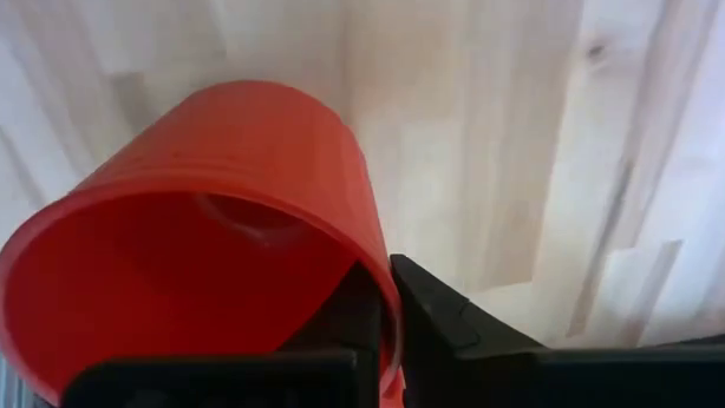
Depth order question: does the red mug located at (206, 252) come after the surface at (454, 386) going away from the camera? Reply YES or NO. YES
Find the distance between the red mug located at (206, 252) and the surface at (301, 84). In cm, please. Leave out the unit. 7.3
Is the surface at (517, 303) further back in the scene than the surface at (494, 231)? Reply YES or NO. YES
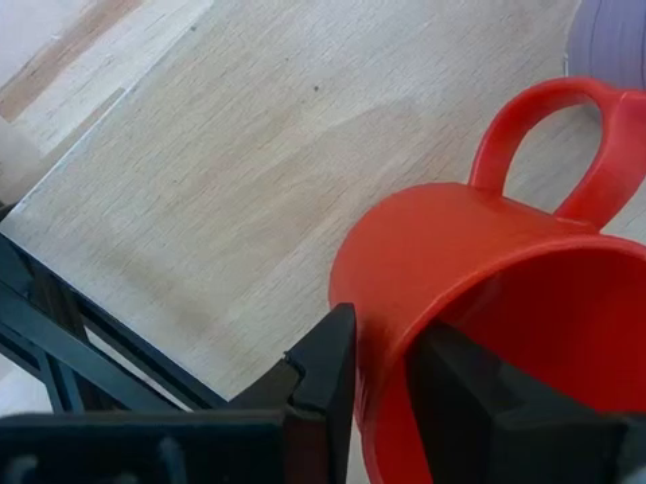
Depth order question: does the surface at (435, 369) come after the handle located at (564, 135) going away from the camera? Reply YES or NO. NO
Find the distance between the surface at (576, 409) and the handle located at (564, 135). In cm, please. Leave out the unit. 14.9
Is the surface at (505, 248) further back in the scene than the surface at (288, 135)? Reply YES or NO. NO
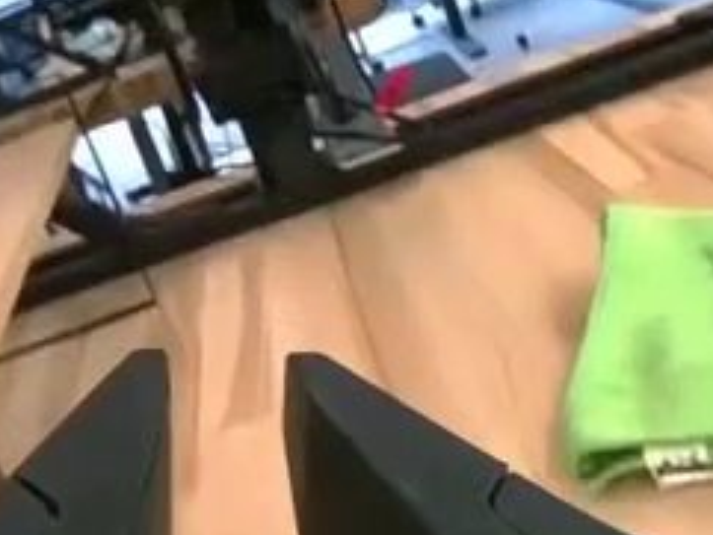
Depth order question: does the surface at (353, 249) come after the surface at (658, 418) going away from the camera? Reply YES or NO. YES
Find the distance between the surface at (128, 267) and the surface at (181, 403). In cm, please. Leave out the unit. 25.0
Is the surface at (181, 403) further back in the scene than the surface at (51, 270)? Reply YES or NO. NO
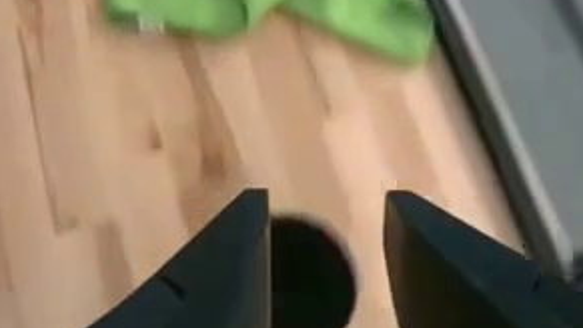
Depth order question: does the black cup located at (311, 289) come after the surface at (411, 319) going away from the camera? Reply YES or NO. YES
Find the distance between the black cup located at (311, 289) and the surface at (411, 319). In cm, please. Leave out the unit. 31.4
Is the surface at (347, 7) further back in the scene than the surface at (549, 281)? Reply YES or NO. YES
